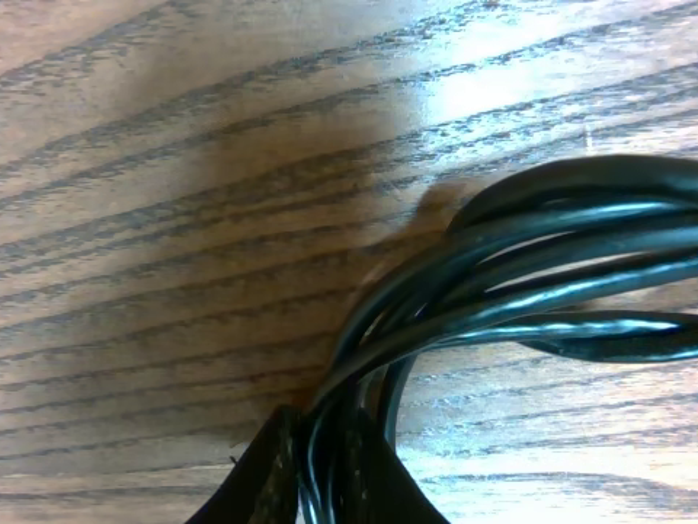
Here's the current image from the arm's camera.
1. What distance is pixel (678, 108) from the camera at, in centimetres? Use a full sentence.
The camera sees pixel (678, 108) at a depth of 8.4 cm.
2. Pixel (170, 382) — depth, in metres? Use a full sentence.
In camera coordinates, pixel (170, 382) has a depth of 0.094 m.
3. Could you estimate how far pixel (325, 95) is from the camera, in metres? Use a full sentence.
Along the camera's viewing axis, pixel (325, 95) is 0.082 m out.
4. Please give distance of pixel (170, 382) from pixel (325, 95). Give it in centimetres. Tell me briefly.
Straight-line distance, pixel (170, 382) to pixel (325, 95): 6.3 cm.
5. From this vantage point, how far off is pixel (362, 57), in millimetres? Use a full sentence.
Along the camera's viewing axis, pixel (362, 57) is 81 mm out.
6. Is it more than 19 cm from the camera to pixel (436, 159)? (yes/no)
No
